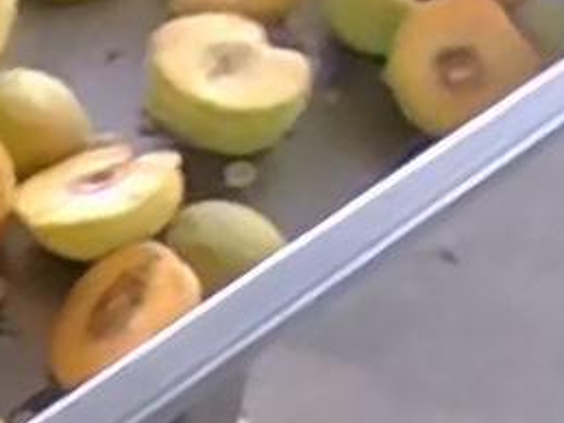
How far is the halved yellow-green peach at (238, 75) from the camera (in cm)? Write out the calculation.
Edges: (144, 83), (312, 83)
Actual size ≈ 6.7 cm
Size in pixels = 312 − 144 = 168 px
Focal length ≈ 1450 px
Distance from the camera = focal length × actual size ÷ size in pixels = 1450 × 6.7 ÷ 168 = 57.8 cm
